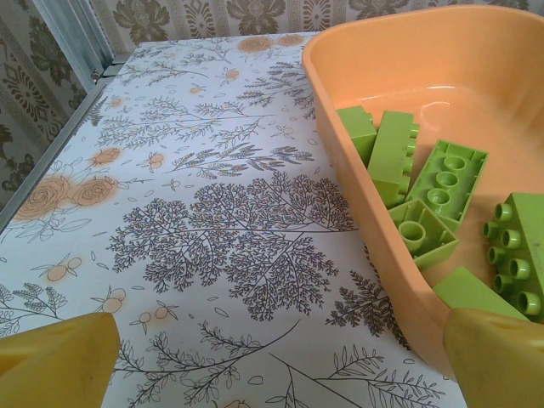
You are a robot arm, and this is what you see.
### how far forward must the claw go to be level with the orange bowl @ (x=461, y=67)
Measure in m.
~0.208 m

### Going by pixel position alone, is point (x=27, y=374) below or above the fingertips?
below

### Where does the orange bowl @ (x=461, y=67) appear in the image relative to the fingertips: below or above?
above

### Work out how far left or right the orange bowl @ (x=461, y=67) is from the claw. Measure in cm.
right 14.4 cm

